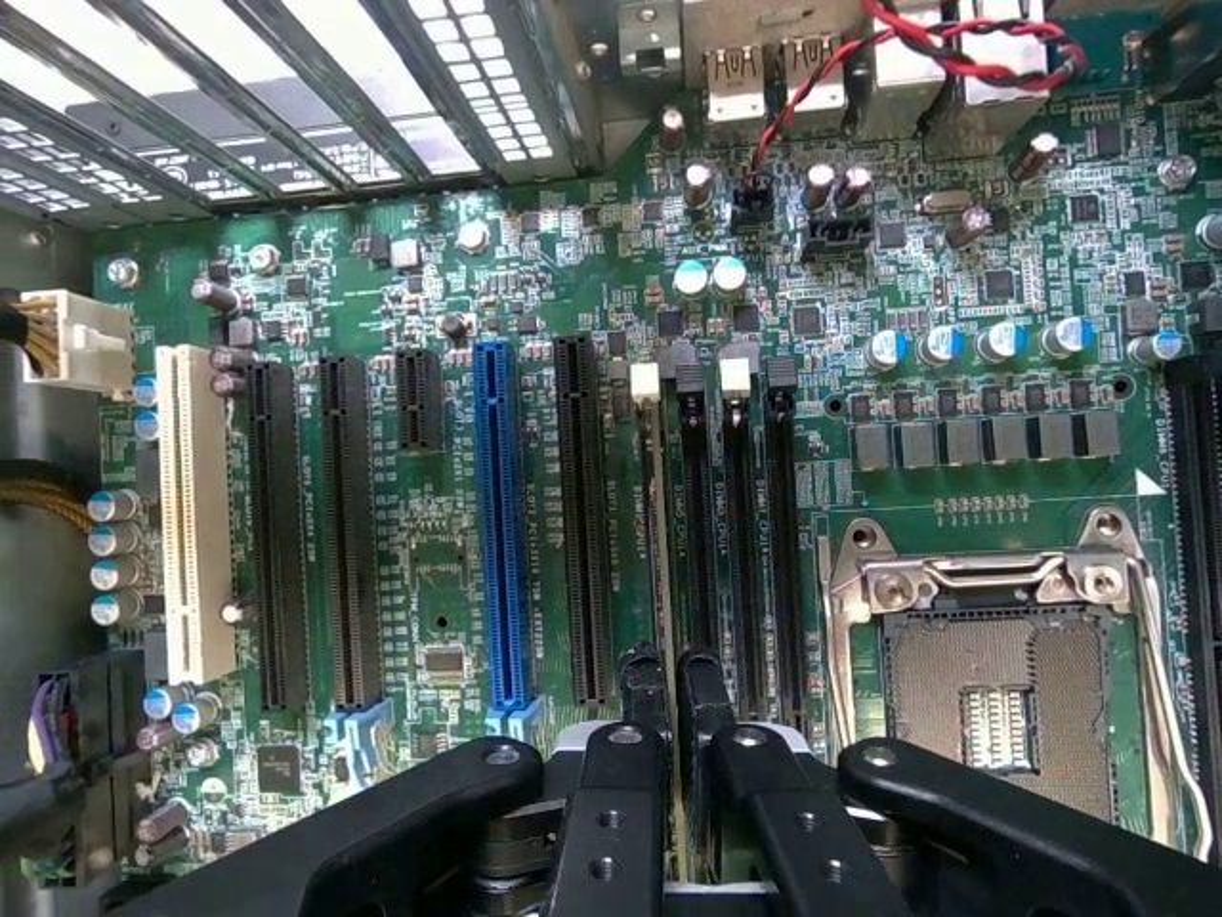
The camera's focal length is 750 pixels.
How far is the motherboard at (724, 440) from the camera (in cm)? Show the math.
Actual span ≈ 27.5 cm
Endpoints: (103, 451), (1181, 433)
Apparent span = sqrt((1181 - 103)^2 + (451 - 433)^2) = 1078 px
Distance = focal length * actual span / apparent span = 750 * 27.5 / 1078 = 19.1 cm
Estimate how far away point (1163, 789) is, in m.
0.171
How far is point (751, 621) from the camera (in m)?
0.181
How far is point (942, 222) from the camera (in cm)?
18.1
